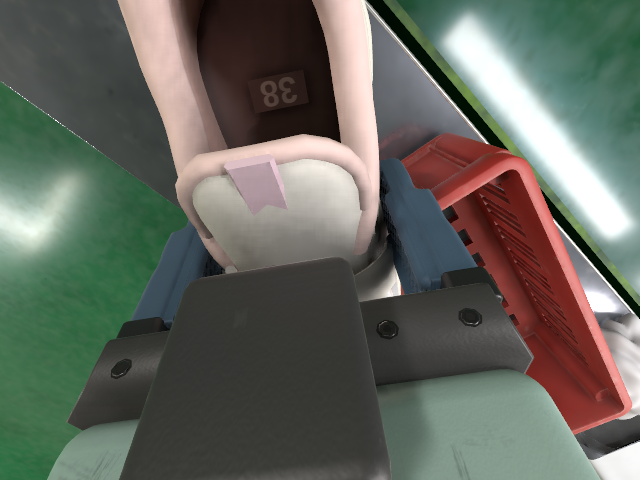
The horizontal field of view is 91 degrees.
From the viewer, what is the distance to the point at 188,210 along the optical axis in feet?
0.275

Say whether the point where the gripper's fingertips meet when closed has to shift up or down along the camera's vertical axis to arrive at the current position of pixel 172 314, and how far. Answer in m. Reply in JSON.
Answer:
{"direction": "down", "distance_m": 0.043}

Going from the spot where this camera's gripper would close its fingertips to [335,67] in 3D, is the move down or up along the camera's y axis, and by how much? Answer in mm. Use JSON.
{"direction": "up", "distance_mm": 31}

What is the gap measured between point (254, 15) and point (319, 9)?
66 mm

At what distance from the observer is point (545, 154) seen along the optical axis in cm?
39.3

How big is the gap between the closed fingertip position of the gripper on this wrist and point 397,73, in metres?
0.259

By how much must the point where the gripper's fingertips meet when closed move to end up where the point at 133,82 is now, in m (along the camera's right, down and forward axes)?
(-0.193, -0.150, 0.182)

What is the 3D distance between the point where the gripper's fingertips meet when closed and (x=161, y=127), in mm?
287

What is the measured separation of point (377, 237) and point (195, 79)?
10.4 centimetres

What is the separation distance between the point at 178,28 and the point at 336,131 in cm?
7.7

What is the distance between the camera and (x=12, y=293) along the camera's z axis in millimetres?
1351

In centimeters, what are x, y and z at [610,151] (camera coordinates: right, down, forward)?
(36.4, -11.1, 39.2)

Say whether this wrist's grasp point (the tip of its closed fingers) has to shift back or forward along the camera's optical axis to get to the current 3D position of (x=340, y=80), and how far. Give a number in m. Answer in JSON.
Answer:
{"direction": "back", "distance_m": 0.062}

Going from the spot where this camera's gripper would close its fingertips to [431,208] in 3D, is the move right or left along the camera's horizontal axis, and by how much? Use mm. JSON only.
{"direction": "right", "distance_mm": 48}

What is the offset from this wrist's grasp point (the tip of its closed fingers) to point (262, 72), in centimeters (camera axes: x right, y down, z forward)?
(-1.8, -5.6, -1.3)

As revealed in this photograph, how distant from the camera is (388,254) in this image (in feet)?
0.386

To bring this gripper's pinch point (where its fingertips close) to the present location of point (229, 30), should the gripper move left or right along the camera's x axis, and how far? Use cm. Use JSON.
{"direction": "left", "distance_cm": 3.0}

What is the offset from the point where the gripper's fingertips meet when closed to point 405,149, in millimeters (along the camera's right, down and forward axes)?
(111, -87, 217)

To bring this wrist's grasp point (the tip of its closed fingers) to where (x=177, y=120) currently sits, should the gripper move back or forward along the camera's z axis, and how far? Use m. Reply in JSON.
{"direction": "back", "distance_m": 0.060}

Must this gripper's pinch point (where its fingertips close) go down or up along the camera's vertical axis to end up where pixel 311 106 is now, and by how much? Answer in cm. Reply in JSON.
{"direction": "up", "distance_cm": 4.4}
